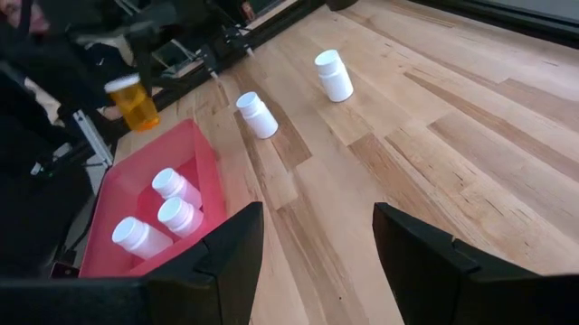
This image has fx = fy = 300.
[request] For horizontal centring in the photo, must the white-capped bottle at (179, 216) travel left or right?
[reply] right
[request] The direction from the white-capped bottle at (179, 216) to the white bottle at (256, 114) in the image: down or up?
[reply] up
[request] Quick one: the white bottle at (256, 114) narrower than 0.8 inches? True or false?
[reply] False.
